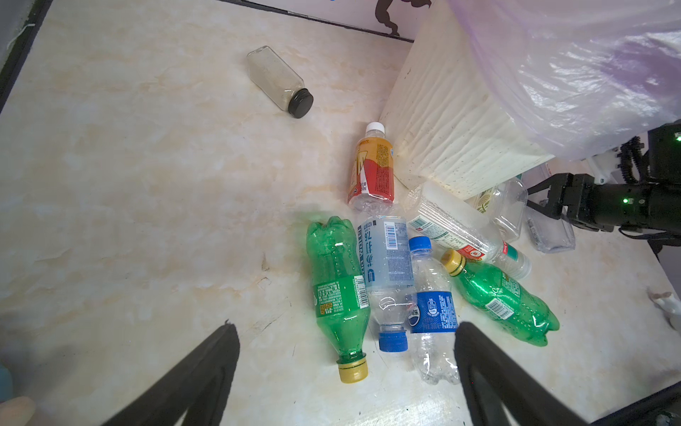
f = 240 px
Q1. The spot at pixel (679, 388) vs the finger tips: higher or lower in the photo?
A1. In the photo, the spot at pixel (679, 388) appears lower than the finger tips.

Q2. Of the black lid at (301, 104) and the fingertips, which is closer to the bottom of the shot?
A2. The fingertips are closer to the bottom edge than the black lid at (301, 104).

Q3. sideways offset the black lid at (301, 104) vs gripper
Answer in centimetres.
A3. My estimate is 6.3 centimetres to the left.

